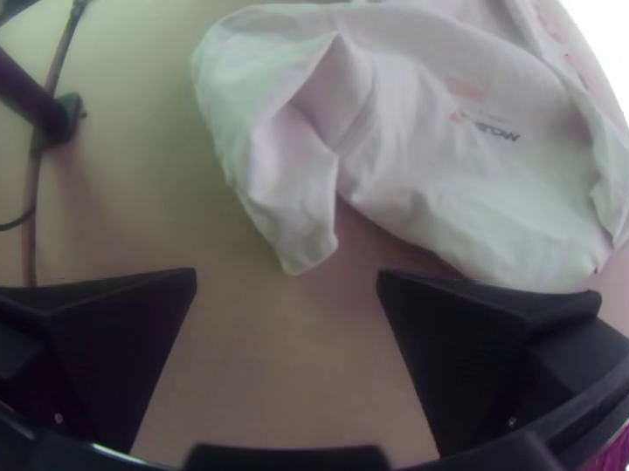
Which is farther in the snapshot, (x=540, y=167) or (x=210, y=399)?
(x=540, y=167)

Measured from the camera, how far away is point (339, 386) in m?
0.17

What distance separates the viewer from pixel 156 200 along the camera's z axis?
167 millimetres

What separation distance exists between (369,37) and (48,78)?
28.6 cm

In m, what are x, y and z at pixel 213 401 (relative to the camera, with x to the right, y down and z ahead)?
(-0.058, 0.104, 0.156)

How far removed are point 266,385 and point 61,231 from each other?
174mm

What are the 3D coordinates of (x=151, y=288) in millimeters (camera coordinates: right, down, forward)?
(-45, 16, 74)

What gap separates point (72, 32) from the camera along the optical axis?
0.573 feet

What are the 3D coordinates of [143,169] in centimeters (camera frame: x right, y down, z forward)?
(-11.1, -4.1, 16.9)

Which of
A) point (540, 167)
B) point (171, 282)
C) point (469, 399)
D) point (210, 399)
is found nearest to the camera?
point (469, 399)

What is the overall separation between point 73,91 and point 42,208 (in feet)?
0.34

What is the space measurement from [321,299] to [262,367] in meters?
0.05

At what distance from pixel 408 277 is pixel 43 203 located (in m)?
0.24

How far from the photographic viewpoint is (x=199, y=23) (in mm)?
188

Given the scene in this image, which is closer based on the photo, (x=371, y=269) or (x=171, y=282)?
(x=171, y=282)

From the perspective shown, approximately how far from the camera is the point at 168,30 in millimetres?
184

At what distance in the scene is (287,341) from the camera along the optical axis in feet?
0.54

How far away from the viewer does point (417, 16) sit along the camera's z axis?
0.15 m

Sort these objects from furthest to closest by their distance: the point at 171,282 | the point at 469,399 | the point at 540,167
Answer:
the point at 540,167 → the point at 171,282 → the point at 469,399

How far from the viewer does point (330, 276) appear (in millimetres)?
174

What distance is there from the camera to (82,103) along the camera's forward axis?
6.64 inches

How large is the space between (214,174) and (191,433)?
0.17 meters

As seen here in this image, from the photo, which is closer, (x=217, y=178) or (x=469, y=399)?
(x=469, y=399)
